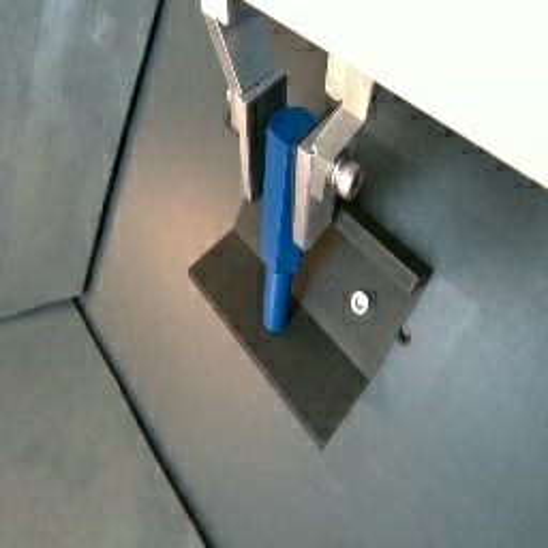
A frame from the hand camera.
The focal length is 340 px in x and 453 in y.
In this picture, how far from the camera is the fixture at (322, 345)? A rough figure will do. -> 200 mm.
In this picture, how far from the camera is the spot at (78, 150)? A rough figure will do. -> 308 mm.
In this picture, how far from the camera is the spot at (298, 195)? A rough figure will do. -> 125 mm.
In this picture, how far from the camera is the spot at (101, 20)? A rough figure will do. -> 275 mm.
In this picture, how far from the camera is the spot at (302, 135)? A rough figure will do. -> 120 mm.
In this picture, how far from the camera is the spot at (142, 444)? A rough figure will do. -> 304 mm.
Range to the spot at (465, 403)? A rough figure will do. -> 171 mm.
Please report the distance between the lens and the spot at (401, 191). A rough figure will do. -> 184 mm.
